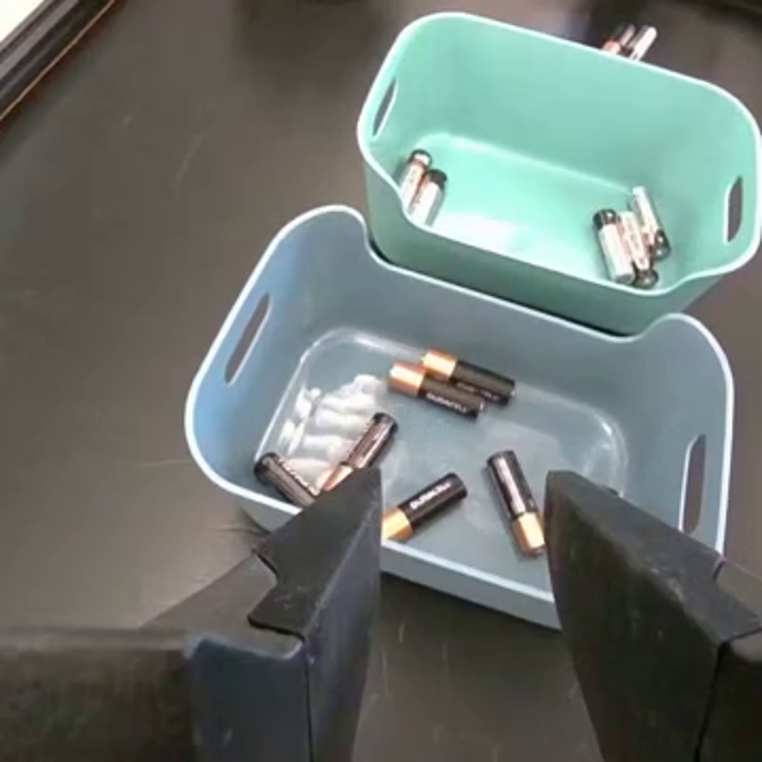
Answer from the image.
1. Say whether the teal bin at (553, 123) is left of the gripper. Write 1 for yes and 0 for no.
0
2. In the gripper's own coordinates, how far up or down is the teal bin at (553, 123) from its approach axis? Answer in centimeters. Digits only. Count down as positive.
-6.5
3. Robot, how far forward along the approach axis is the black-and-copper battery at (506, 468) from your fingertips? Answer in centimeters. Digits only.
19.2
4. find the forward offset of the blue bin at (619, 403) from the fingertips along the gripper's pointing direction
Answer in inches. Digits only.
8.7
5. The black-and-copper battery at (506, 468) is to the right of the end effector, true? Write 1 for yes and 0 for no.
1
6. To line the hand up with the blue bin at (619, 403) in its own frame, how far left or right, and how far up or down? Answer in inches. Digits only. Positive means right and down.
(+3.8, +2.7)
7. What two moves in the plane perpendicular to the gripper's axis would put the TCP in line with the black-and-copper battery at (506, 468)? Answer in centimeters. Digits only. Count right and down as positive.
(+3.8, +9.0)
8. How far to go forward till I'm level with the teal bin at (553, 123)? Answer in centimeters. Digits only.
35.6
